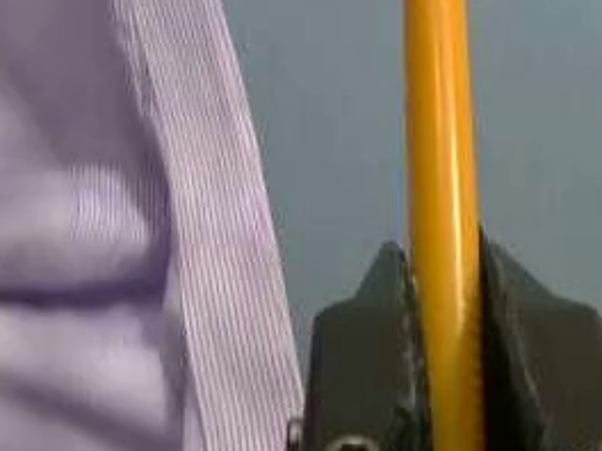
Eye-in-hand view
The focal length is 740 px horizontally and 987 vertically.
Need depth of the surface at (571, 78) from the camera. Reply in plain English.
=> Along the camera's viewing axis, the surface at (571, 78) is 0.515 m out.
Need depth of the surface at (452, 140) from the camera. Reply in plain English.
=> Along the camera's viewing axis, the surface at (452, 140) is 0.127 m out.
Need depth of the surface at (386, 436) from the camera. Reply in plain English.
=> Along the camera's viewing axis, the surface at (386, 436) is 0.089 m out.
Need depth of the surface at (370, 356) from the camera. Reply in plain English.
=> Along the camera's viewing axis, the surface at (370, 356) is 0.102 m out.
Need depth of the surface at (564, 89) from the camera. Reply in plain English.
=> Along the camera's viewing axis, the surface at (564, 89) is 0.517 m out.
Need depth of the surface at (537, 420) from the camera. Reply in plain English.
=> Along the camera's viewing axis, the surface at (537, 420) is 0.090 m out.
What's the camera depth reading for the surface at (534, 160)? Reply in plain English.
=> The distance between the lens and the surface at (534, 160) is 0.524 m.
